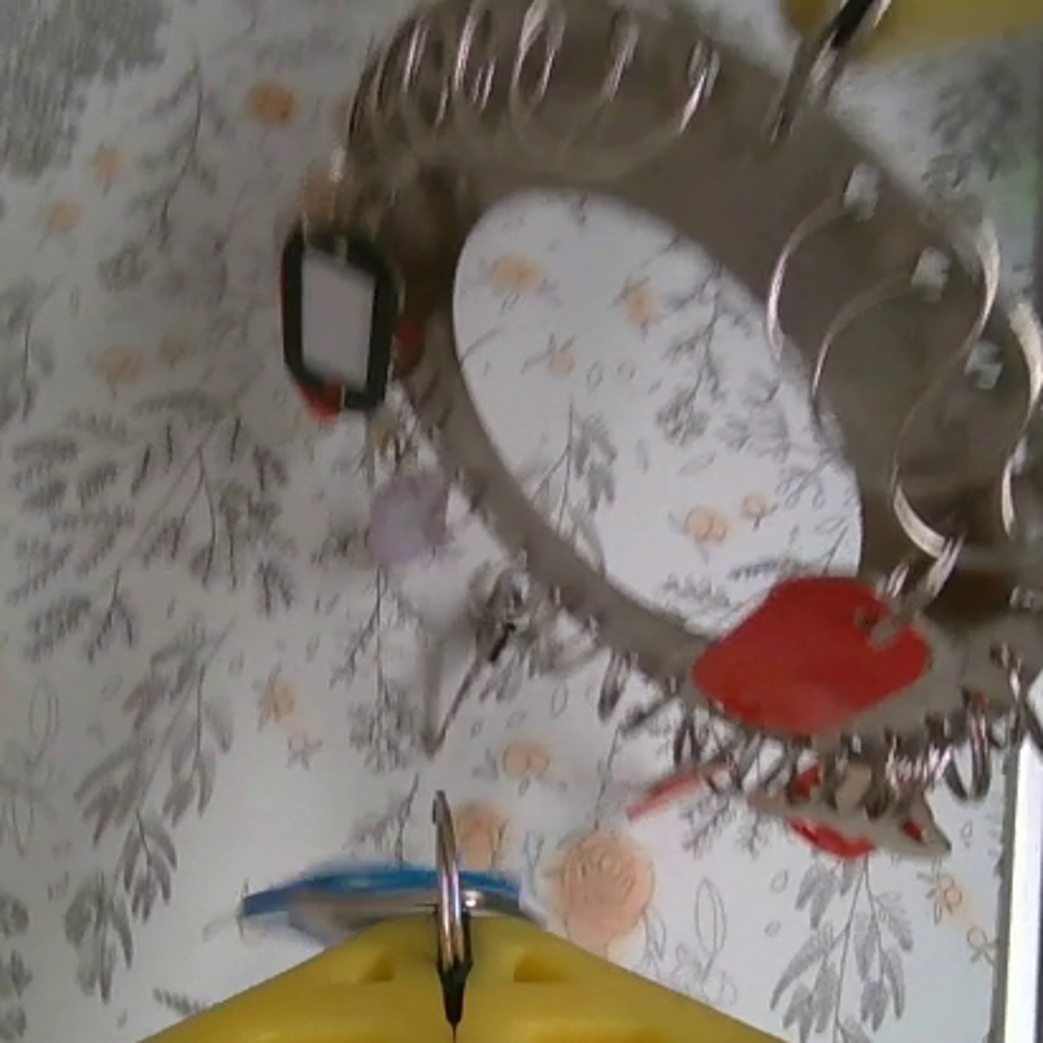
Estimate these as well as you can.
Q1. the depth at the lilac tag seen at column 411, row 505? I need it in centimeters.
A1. Approximately 31.9 centimeters.

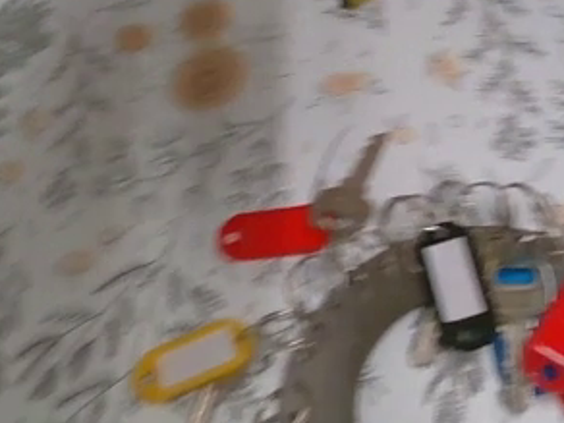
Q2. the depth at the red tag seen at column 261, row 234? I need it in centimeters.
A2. Approximately 30.9 centimeters.

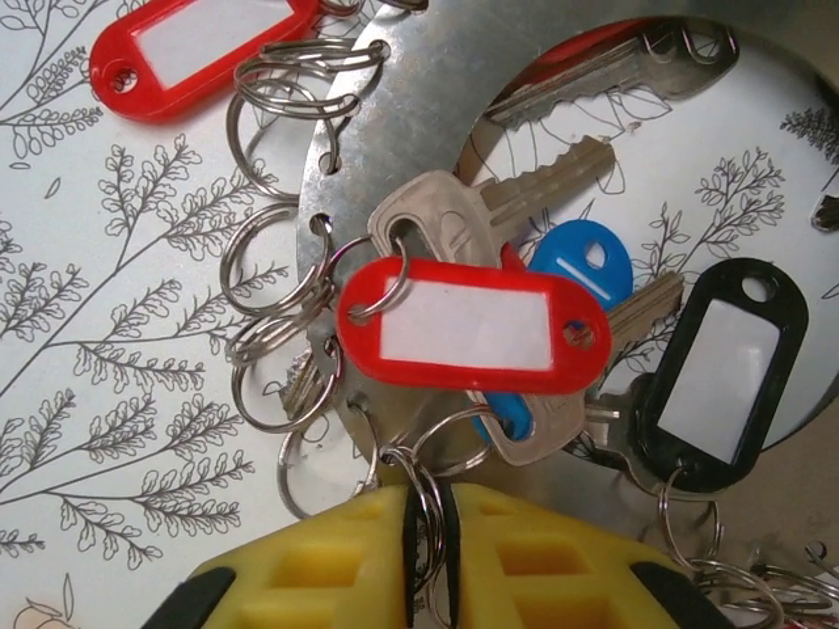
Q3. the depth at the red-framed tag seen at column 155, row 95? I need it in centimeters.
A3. Approximately 10.0 centimeters.

